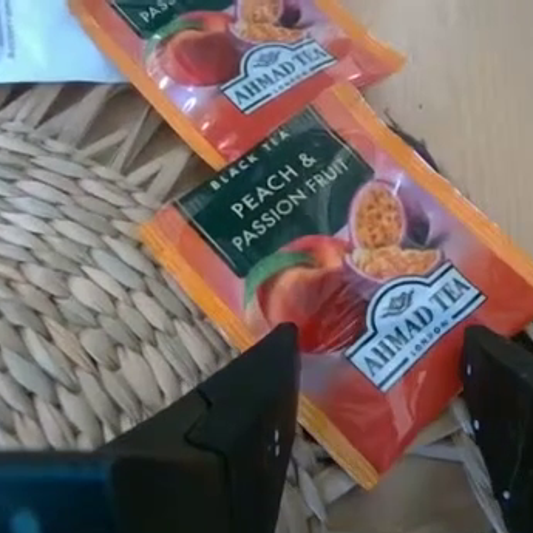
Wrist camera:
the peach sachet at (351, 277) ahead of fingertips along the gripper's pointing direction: 10 millimeters
